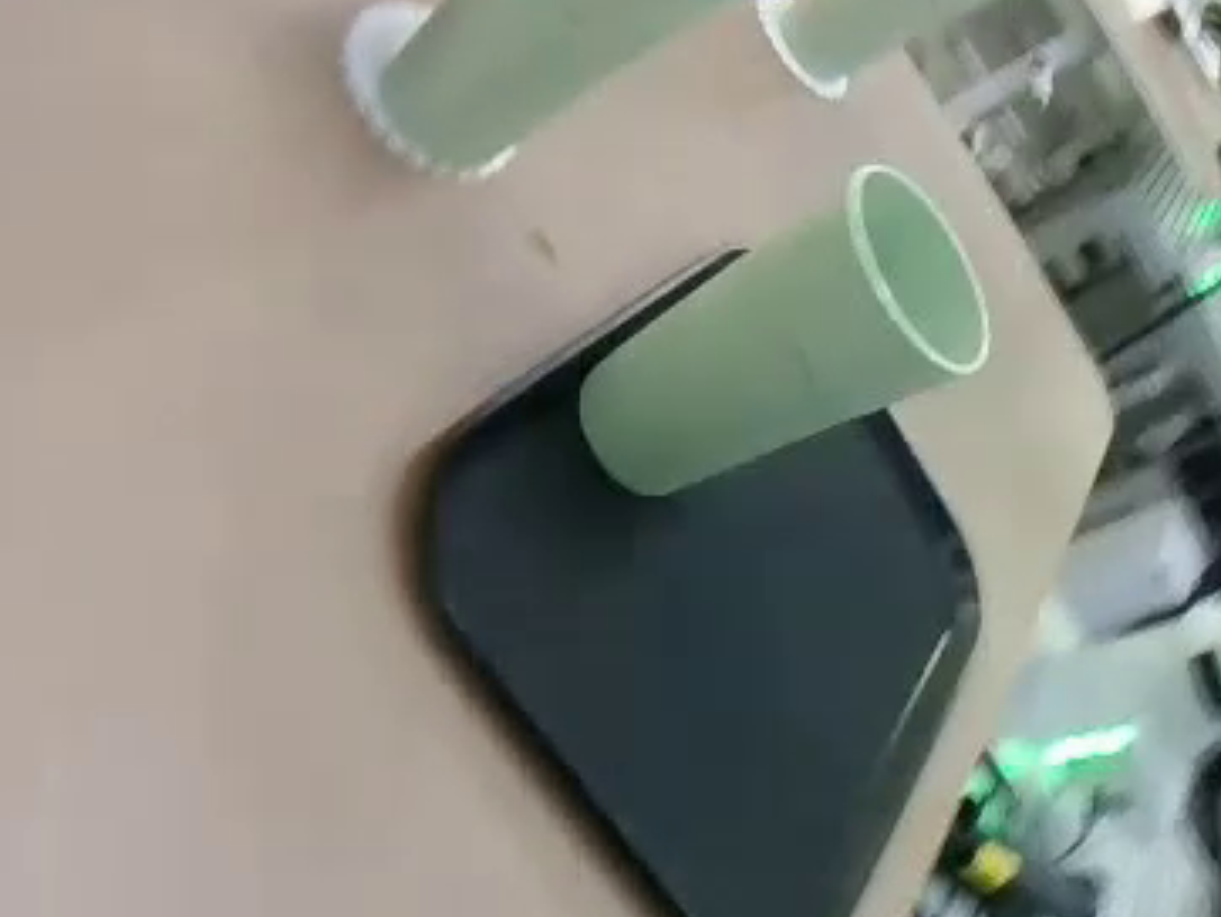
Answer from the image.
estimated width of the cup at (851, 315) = 2.8 inches
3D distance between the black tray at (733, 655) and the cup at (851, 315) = 7.1 inches
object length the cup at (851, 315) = 6.7 inches
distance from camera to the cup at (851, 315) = 16.4 inches
